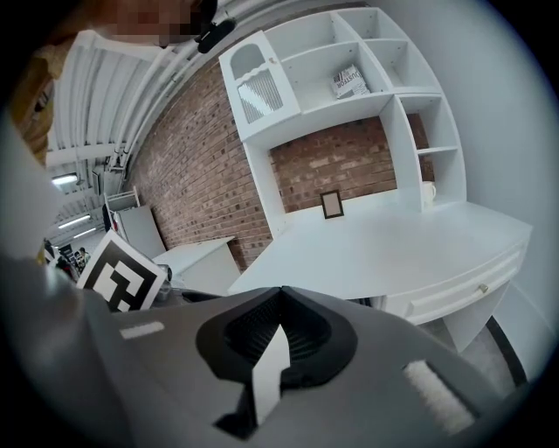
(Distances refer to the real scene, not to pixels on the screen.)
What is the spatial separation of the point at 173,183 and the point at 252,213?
1.138 metres

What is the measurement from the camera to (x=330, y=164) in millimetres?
735

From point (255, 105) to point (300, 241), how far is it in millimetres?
641

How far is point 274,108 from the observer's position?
461 mm

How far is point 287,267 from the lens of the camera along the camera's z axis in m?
0.377

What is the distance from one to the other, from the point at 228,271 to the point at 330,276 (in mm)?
947

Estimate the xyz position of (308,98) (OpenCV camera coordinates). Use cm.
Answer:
(16.2, -68.7, 58.3)

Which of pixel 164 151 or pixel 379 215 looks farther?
pixel 164 151

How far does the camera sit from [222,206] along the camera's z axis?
1105mm

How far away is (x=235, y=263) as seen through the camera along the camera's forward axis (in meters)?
1.084

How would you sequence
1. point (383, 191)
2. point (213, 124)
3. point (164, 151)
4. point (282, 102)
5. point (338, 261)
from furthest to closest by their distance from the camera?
point (164, 151) → point (213, 124) → point (383, 191) → point (282, 102) → point (338, 261)

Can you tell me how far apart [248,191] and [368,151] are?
0.850 meters

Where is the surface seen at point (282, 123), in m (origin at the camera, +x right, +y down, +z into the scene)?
(0.010, -0.409, 0.492)

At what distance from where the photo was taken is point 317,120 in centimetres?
51.8

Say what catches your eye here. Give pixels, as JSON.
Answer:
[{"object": "book", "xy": [348, 81]}, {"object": "drawer", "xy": [455, 297]}]

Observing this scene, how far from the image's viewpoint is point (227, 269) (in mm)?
996

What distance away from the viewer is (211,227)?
1230 millimetres

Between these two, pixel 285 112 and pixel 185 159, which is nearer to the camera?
pixel 285 112
